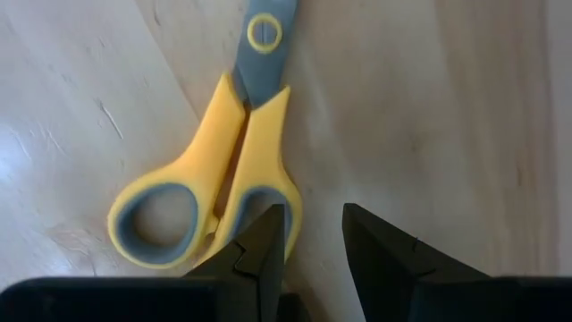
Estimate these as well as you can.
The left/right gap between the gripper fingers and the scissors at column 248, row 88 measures 1 inch left.
